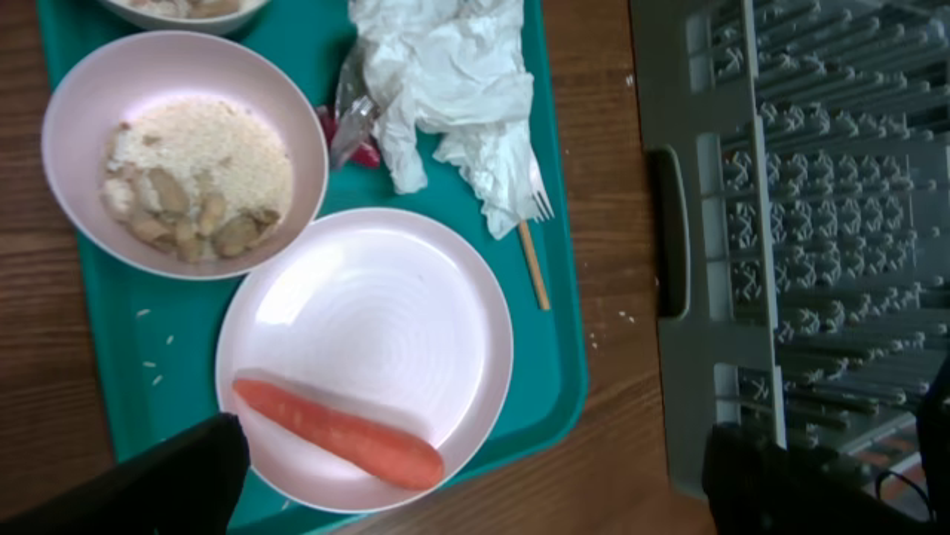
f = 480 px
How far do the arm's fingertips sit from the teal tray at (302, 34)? Approximately 293 millimetres.
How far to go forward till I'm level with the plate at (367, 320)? About 195 millimetres, forward only.
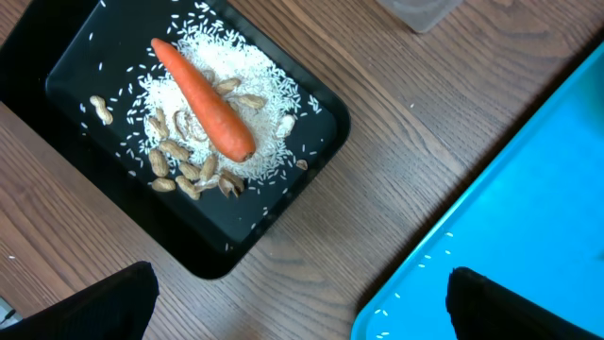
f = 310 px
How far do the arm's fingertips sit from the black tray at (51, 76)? Approximately 331 millimetres.
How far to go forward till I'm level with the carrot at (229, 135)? About 154 millimetres, forward only.
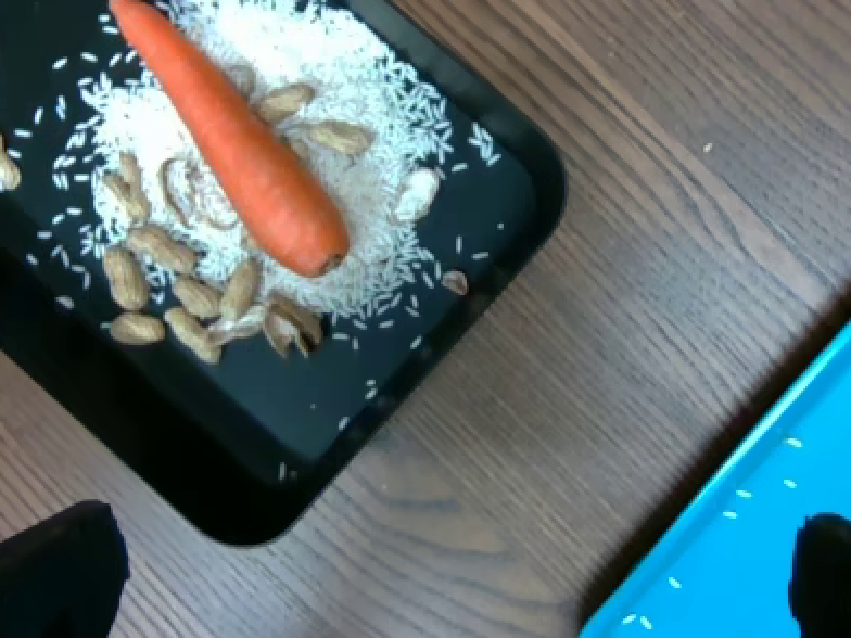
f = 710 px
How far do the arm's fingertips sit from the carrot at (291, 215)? Approximately 164 millimetres.
